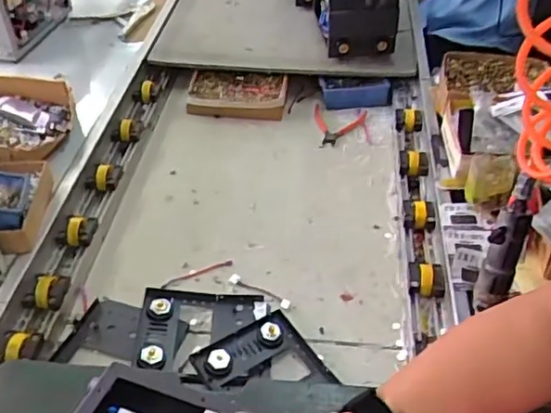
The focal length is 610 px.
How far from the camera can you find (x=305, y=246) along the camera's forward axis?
3.334 feet

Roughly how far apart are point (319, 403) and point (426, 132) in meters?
0.636

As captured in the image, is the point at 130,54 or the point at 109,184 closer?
the point at 109,184

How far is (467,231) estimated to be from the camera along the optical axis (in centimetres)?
92.3

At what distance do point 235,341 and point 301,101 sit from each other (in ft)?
2.252

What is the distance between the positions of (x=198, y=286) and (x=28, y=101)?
0.521m

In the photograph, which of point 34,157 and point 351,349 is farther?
point 34,157

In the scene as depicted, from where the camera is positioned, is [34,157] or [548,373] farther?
[34,157]

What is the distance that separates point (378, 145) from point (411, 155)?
0.145 meters

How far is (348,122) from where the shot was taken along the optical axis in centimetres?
129.1

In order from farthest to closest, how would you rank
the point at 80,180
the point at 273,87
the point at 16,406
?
the point at 273,87, the point at 80,180, the point at 16,406

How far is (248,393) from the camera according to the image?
2.312 ft

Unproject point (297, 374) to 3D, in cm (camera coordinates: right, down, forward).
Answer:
(3.0, 23.0, 82.7)

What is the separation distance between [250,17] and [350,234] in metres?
0.777

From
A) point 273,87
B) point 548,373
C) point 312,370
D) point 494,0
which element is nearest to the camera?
point 548,373

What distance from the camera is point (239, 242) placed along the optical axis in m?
1.027

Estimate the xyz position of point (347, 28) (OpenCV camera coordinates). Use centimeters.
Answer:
(15.6, -38.6, 131.2)

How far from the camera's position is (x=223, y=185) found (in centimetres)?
114.2

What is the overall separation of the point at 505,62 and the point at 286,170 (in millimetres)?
503

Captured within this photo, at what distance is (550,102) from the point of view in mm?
617

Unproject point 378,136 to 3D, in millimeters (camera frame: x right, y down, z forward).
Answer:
(217, -147, 1277)

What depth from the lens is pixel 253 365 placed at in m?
0.823

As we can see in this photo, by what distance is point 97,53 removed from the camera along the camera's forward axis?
4.539ft
